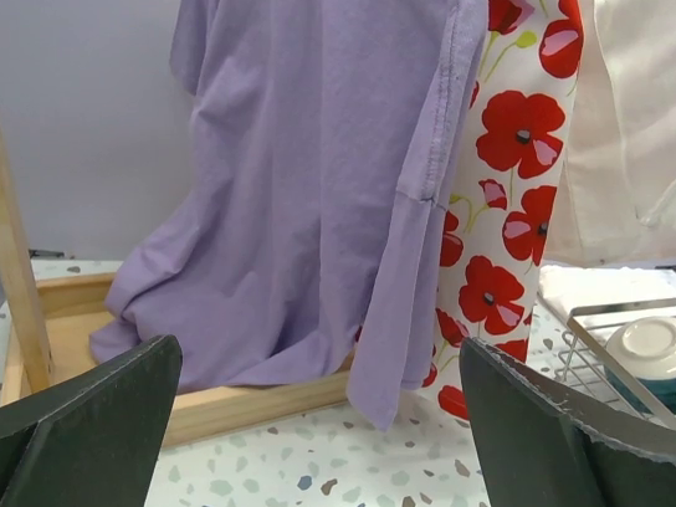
Query: How far away from the viewer does the point at x=337, y=127 sit?
(A) 35.3 cm (B) 61.9 cm
Result: A
Query: I want to know how far the point at x=634, y=485 is from the camera.
(A) 3.0 cm (B) 6.0 cm (C) 1.5 cm
Result: B
Query: How long would a straight line from the point at x=370, y=226 to the point at x=255, y=380 be?
(A) 19.3 cm (B) 40.5 cm
Result: A
